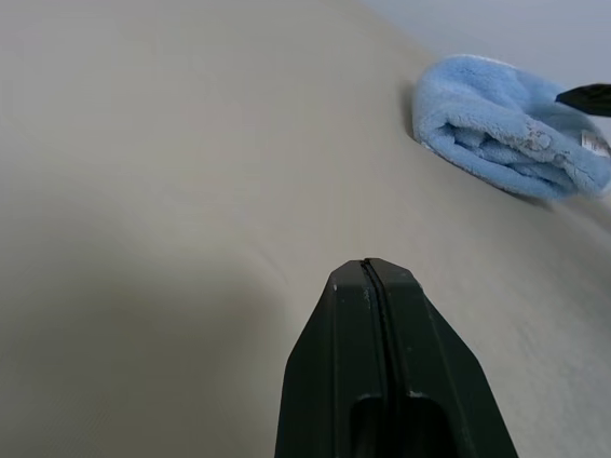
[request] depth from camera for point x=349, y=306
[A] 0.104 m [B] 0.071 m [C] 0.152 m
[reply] [B] 0.071 m
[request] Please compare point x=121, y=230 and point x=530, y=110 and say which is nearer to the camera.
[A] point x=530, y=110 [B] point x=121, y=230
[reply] [B] point x=121, y=230
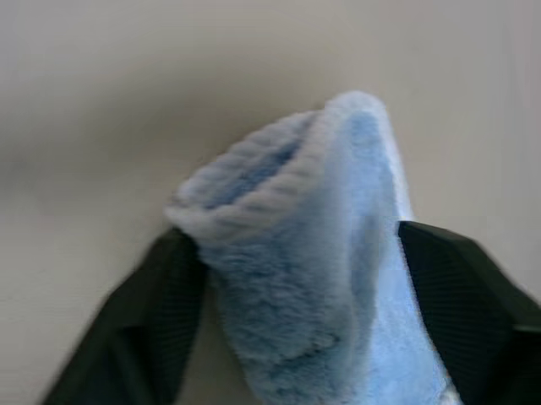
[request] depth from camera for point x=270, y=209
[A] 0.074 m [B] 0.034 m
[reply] [A] 0.074 m
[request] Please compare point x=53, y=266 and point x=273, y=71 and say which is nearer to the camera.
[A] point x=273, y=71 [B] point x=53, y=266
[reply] [B] point x=53, y=266
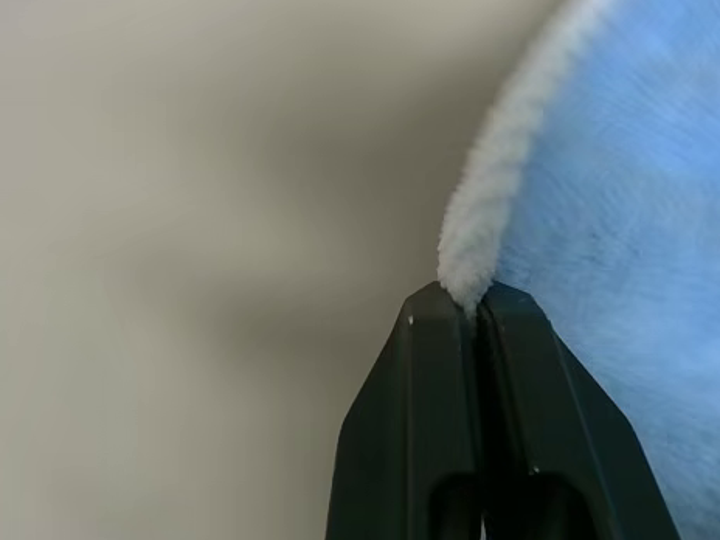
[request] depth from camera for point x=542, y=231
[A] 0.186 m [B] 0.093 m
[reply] [B] 0.093 m
